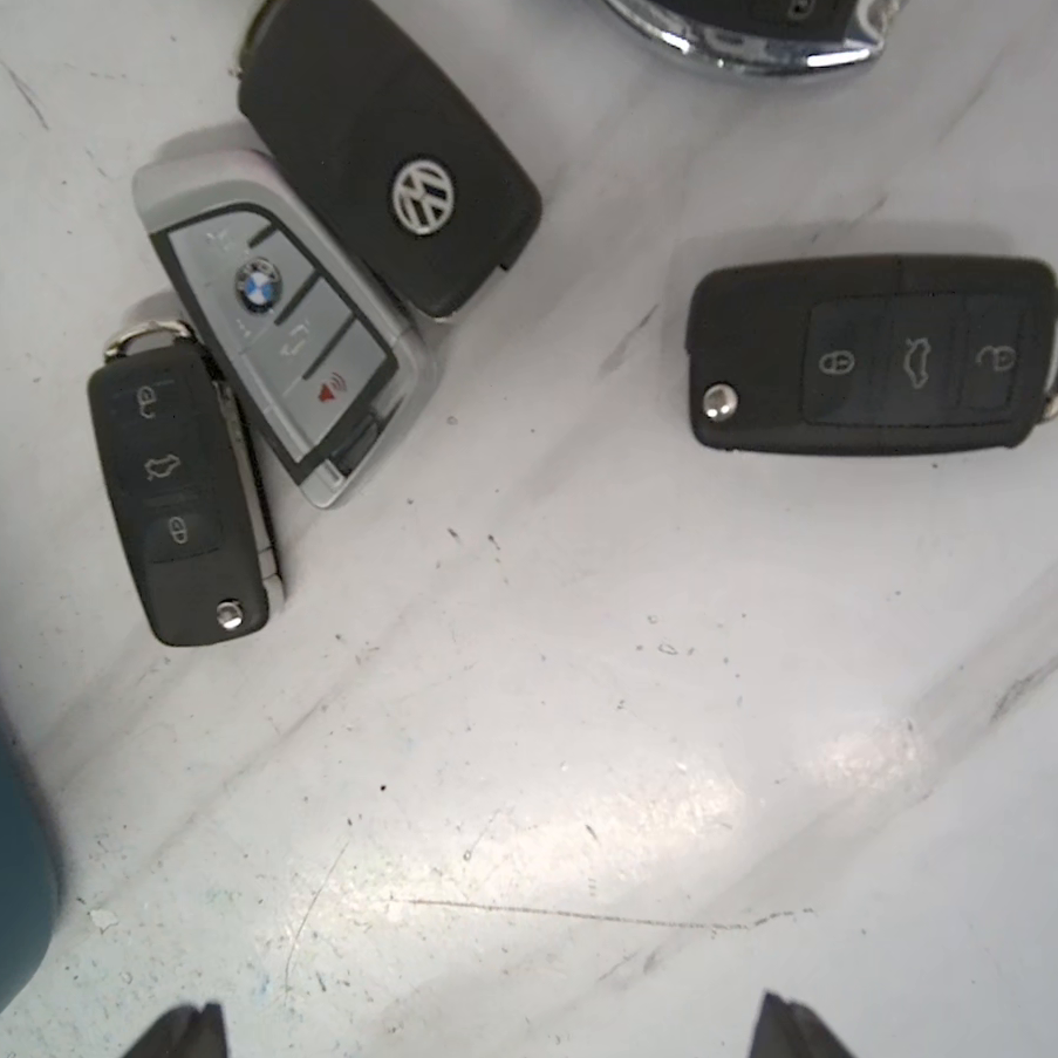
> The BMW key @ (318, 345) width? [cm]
Maybe 3.6 cm.
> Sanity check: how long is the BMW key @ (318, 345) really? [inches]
around 2.8 in
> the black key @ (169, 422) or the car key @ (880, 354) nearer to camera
The car key is closest.
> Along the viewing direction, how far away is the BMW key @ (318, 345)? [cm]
Looks like 16.4 cm.
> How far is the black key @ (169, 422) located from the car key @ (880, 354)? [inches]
Best guess: 5.7 in.
